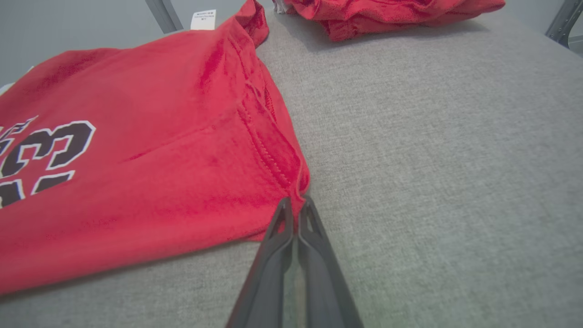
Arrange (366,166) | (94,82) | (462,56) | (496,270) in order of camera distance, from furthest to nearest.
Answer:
1. (94,82)
2. (462,56)
3. (366,166)
4. (496,270)

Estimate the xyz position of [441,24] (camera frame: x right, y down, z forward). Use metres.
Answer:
(0.127, -0.134, 0.183)

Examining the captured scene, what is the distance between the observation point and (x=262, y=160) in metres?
0.119

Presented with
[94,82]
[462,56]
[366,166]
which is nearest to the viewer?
[366,166]

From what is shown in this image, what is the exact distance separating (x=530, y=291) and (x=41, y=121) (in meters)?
0.308

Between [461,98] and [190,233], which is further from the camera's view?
[461,98]

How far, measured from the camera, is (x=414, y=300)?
0.081 m

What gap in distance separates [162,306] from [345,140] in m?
0.117

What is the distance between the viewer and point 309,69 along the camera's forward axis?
0.168 meters

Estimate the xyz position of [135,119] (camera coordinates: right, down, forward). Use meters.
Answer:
(-0.107, -0.043, 0.152)

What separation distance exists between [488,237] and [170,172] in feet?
0.499

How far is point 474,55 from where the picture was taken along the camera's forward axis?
15.8 cm

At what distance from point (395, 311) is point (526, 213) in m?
0.074

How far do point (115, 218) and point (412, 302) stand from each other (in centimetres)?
13.7

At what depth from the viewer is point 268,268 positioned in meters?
0.068

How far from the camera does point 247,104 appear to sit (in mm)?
140

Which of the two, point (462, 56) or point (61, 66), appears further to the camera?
point (61, 66)

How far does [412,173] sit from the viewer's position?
110 mm

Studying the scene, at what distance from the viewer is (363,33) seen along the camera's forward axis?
0.188 m

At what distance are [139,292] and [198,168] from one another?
0.207ft

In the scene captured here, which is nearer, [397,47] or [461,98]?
[461,98]

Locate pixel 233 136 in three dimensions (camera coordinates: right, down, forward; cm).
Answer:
(-3.3, -2.6, 12.9)

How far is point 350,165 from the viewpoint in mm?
116
